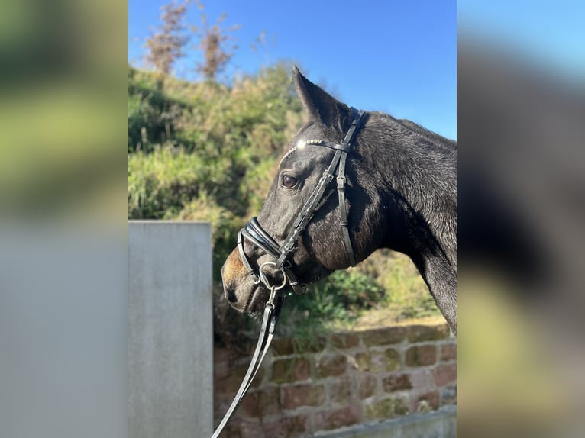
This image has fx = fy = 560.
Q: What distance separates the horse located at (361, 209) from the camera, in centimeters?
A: 177.3 cm
